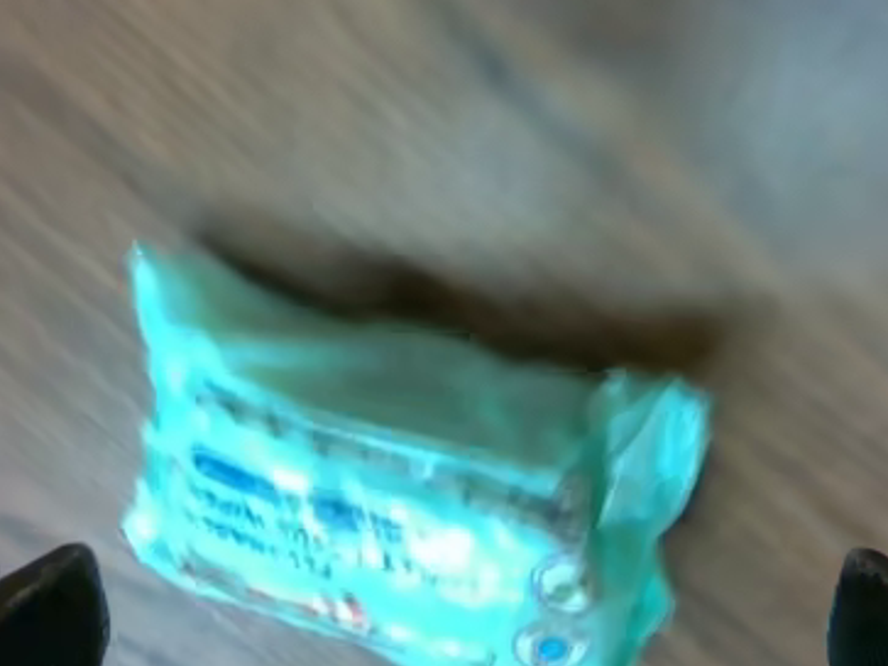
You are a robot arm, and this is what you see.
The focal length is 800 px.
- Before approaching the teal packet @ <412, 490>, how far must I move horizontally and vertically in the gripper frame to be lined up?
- Left 0.9 centimetres / down 2.0 centimetres.
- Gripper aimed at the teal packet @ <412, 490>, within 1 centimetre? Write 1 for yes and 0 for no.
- 0
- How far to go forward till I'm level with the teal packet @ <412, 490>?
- Approx. 4.5 centimetres.
